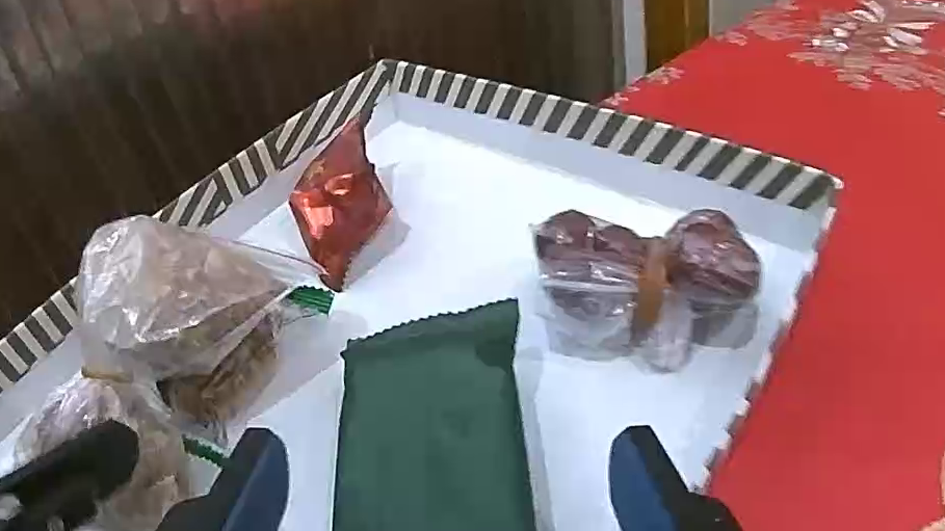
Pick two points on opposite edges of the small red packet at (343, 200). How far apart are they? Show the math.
Real size ~ 4.0 cm
Endpoints: (301, 173), (382, 225)
Size in the image = sqrt((382 - 301)**2 + (225 - 173)**2) = 96 px
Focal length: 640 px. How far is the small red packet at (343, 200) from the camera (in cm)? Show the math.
Distance from the camera = focal length * real size / size in the image = 640 * 4.0 / 96 = 26.7 cm
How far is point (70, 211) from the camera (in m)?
0.369
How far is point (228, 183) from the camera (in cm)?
26.6
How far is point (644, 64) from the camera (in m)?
0.645
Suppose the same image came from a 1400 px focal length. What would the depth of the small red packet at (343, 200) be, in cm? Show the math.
Distance from the camera = focal length * real size / size in the image = 1400 * 4.0 / 96 = 58.3 cm
